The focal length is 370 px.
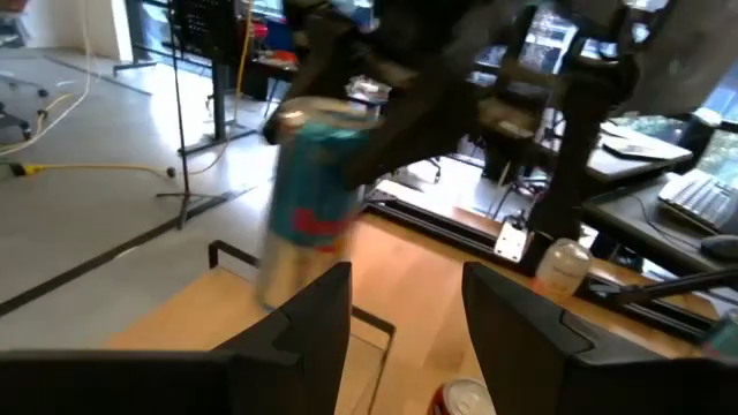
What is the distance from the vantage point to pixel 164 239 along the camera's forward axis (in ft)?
6.357

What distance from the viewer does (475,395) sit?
33.7 centimetres

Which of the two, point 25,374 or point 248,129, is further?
point 248,129

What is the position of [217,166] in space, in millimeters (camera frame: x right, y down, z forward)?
(-1124, -325, 2700)

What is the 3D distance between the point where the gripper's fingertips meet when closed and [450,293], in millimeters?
559

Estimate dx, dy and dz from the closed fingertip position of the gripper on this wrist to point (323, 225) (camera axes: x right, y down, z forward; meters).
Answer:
(-0.035, -0.012, 0.084)

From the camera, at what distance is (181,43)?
7.405 ft

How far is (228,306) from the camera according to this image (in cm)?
34.7

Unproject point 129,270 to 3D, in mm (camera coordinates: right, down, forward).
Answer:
(-1119, 272, 1708)

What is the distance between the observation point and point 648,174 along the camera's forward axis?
1054 mm

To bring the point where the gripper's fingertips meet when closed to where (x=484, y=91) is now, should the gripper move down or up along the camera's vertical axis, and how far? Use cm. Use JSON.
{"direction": "up", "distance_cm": 7.7}

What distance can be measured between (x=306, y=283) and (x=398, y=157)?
0.287ft

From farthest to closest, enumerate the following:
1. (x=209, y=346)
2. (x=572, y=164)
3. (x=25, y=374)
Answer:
(x=572, y=164) → (x=209, y=346) → (x=25, y=374)

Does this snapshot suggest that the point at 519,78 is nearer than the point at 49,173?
Yes

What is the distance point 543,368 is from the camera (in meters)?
0.065

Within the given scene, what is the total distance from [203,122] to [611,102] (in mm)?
3359

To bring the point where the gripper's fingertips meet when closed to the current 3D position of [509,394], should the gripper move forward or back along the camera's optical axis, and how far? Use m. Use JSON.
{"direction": "back", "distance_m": 0.032}

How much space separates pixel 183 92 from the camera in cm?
372.4

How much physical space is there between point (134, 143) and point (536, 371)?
3307 millimetres

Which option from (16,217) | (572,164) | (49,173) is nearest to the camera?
(572,164)

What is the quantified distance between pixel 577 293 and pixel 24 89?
4.418 meters

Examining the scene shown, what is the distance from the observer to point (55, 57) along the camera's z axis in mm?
4046

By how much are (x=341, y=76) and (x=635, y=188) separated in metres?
1.106

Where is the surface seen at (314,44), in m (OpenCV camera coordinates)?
(-0.034, -0.098, 0.217)

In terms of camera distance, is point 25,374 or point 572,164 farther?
point 572,164

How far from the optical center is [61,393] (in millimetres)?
37

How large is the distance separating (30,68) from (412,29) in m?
5.027
